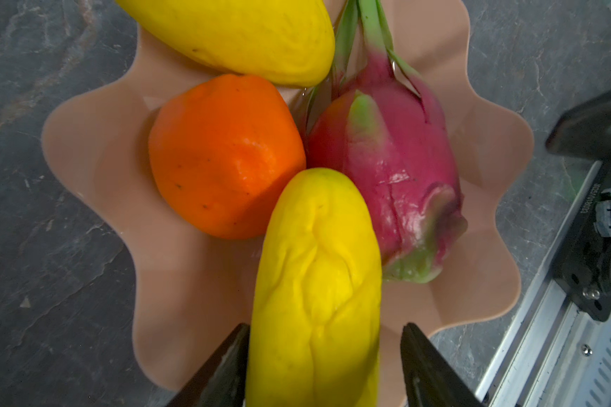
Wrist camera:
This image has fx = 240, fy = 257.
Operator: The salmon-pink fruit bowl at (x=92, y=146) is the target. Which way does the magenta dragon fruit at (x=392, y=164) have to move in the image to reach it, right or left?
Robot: left
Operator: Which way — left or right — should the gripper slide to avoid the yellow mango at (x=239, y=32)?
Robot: right
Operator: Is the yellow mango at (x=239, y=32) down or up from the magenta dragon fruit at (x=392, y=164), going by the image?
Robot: up
